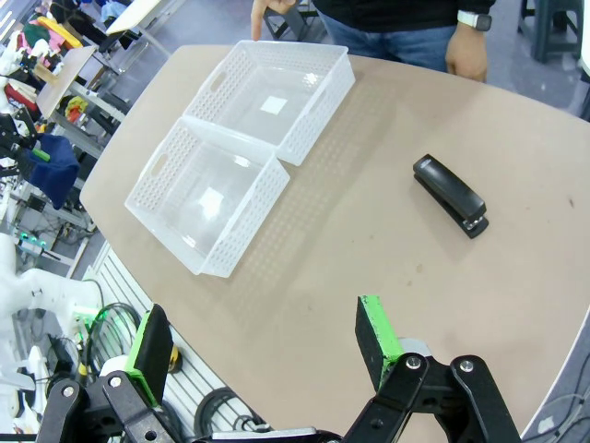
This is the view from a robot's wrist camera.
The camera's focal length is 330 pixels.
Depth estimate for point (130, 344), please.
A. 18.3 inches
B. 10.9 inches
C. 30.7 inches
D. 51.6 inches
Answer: C
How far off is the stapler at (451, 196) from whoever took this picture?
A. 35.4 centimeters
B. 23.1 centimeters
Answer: A
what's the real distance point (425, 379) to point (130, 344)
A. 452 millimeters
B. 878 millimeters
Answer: B
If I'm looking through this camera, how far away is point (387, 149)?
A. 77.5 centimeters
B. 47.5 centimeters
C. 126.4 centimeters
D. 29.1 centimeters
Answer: B
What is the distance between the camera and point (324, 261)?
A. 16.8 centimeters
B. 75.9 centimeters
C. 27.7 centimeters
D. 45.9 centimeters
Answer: D
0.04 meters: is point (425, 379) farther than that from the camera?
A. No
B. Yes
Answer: B
